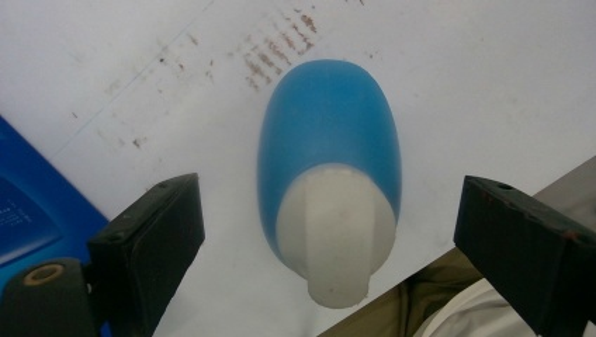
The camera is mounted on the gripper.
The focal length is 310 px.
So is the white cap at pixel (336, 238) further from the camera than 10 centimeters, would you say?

no

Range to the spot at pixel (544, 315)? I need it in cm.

6.6 centimeters

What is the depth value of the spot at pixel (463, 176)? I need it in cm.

26.4 centimeters

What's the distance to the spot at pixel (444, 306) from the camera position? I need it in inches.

14.5 inches

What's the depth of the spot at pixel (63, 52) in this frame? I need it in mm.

246 millimeters

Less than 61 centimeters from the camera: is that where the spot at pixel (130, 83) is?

yes

